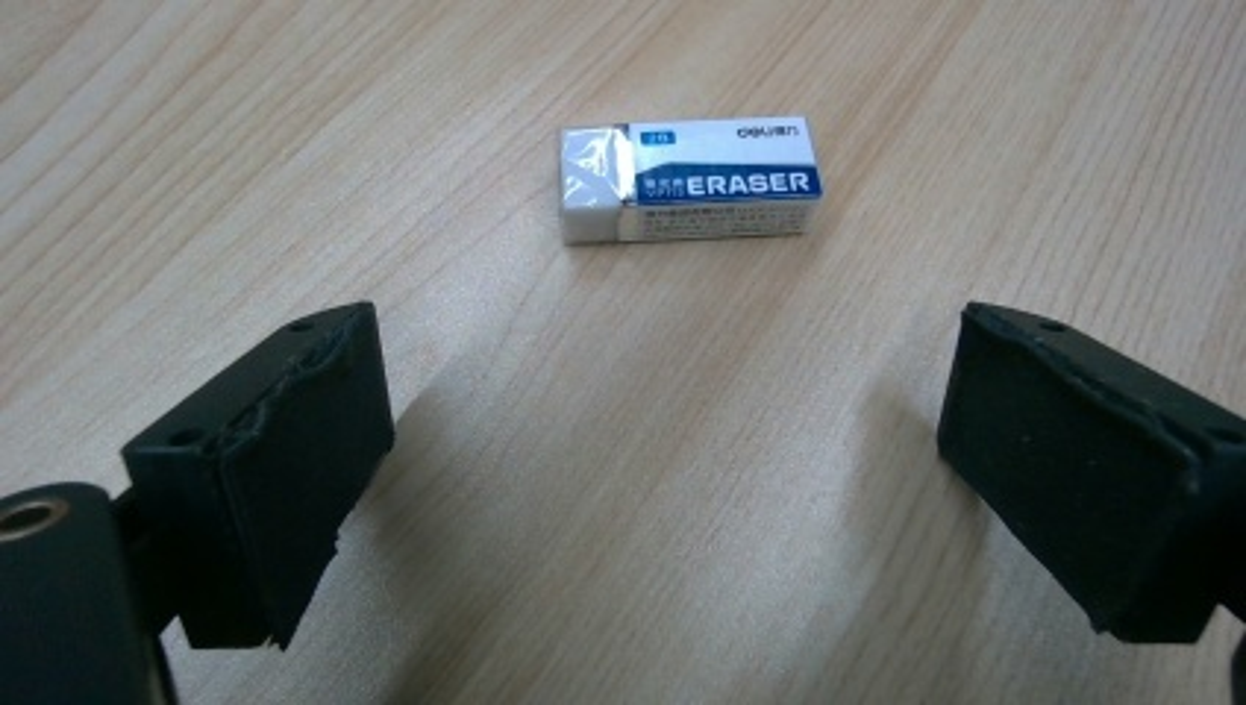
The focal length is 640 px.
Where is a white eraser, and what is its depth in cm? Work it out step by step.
Position in the image: (689, 180)
Edges: (564, 185), (819, 174)
Apparent size = sqrt((819 - 564)**2 + (185 - 174)**2) = 255 px
True size ~ 4.2 cm
Depth = focal length * true size / apparent size = 640 * 4.2 / 255 = 10.5 cm
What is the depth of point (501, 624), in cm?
8.8
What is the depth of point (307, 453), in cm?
6.8
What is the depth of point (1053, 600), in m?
0.090
